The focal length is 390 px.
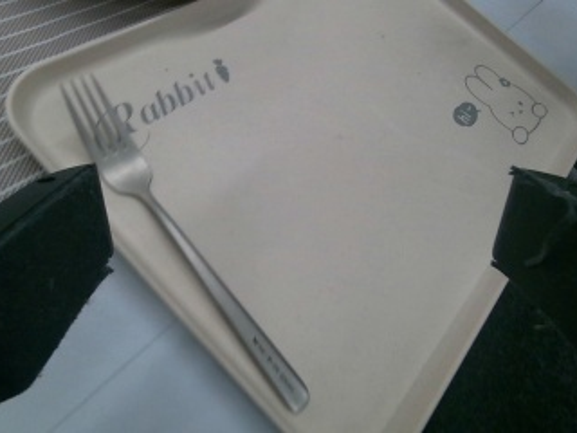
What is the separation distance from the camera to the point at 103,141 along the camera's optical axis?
0.208 metres

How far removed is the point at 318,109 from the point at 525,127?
0.610 feet

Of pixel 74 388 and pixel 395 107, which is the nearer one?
pixel 74 388

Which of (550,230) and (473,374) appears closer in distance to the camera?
(550,230)

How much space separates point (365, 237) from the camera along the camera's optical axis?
0.759ft

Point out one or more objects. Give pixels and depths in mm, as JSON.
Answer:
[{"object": "tray", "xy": [345, 181], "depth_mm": 245}, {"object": "fork", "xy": [192, 262], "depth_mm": 193}]

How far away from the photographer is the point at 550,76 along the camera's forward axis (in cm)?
35.8

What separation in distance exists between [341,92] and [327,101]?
0.65 inches

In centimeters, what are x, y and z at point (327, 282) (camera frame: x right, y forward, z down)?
(2.1, 21.1, 3.5)

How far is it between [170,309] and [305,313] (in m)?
0.067

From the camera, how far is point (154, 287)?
0.174 meters

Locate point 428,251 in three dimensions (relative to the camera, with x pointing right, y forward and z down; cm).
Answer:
(8.5, 24.1, 2.1)

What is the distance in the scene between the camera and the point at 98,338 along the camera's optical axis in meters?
0.169

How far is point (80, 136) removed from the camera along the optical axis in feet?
0.673

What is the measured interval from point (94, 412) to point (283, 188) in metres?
0.143

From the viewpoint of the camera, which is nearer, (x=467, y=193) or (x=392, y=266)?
(x=392, y=266)

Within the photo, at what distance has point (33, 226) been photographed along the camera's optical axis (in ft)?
0.209

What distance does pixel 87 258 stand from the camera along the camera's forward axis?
0.078 meters
